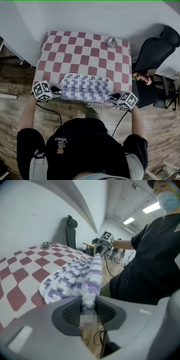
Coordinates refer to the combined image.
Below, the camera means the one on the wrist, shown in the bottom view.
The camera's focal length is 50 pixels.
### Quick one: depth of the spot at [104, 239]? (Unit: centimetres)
~32.1 centimetres.

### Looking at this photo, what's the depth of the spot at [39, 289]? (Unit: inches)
~5.4 inches.

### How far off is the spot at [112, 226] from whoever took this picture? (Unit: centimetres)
~344.2 centimetres.

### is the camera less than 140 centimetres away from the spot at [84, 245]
No.

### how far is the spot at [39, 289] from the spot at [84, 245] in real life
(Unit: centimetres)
~236.8 centimetres.

